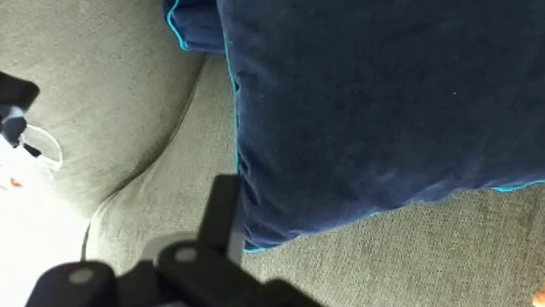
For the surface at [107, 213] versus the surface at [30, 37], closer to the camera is the surface at [30, 37].
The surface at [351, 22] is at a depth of 17.2 inches.
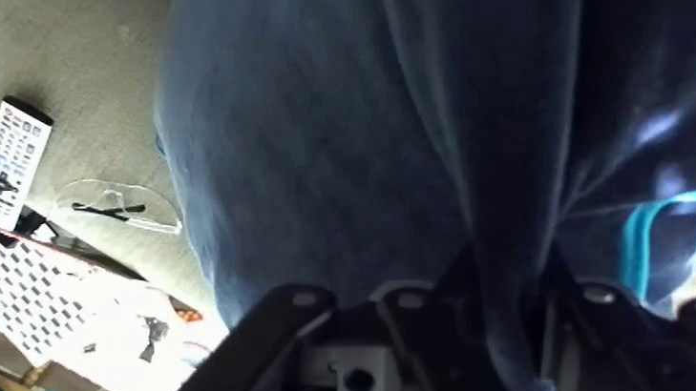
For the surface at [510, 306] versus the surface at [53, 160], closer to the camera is the surface at [510, 306].
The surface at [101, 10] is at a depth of 29.5 inches.
